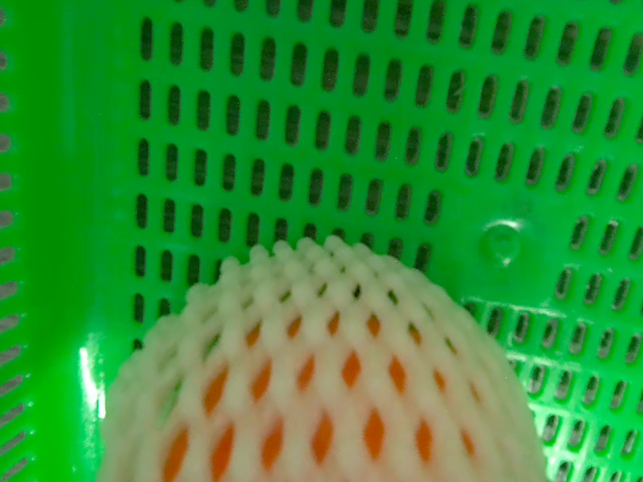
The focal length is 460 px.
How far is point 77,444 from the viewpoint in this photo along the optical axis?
0.391ft

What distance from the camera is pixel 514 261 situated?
0.320 ft

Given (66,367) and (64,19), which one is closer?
(64,19)

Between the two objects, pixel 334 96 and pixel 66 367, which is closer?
pixel 334 96

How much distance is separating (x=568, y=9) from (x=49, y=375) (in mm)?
132

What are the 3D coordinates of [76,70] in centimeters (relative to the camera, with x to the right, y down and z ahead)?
(-5.0, -3.3, 9.4)

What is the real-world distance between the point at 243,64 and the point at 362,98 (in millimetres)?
25

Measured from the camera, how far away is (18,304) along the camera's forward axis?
9.9 cm

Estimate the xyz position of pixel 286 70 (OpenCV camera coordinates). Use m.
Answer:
(-0.007, -0.031, 0.090)

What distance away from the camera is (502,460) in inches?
2.60

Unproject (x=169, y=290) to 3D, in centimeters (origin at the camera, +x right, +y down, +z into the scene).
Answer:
(-3.5, 1.1, 10.6)

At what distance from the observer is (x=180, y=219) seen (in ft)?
0.333

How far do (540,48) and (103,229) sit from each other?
3.83 inches

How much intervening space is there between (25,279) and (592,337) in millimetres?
125

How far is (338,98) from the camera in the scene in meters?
0.091

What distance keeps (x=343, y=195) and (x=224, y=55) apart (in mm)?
36

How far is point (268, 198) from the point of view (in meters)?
0.098

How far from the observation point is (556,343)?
103 millimetres

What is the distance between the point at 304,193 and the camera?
97mm
